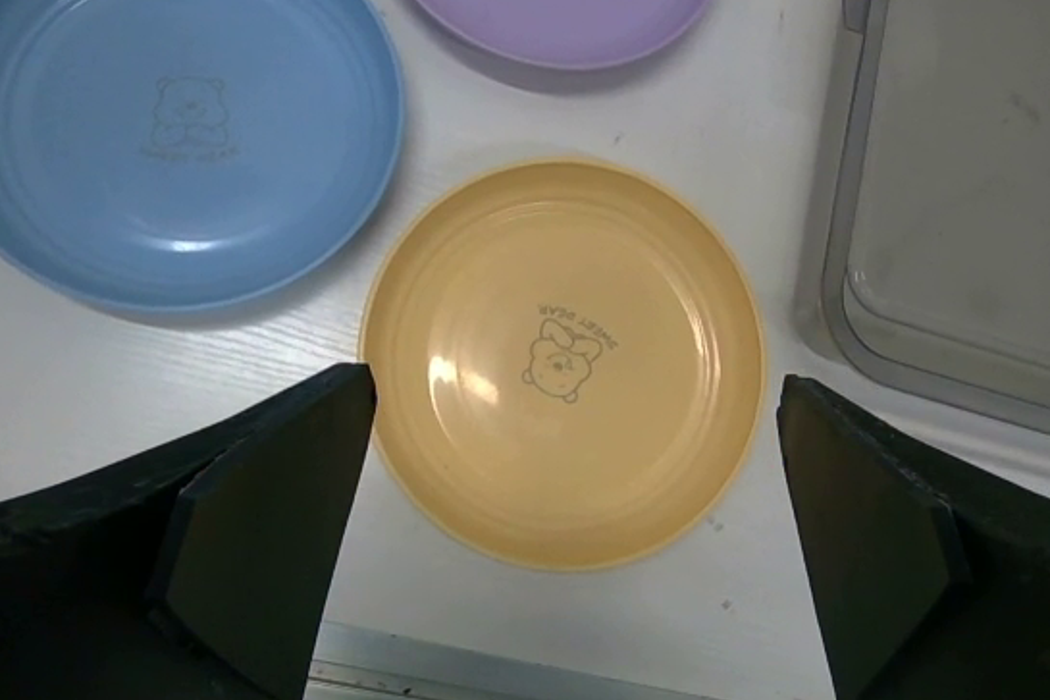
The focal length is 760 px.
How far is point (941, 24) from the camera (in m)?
0.480
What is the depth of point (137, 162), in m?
0.351
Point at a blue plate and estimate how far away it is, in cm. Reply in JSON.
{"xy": [197, 93], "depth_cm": 36.2}
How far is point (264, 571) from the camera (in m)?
0.104
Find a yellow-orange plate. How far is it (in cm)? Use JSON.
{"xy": [565, 342], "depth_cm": 38.3}
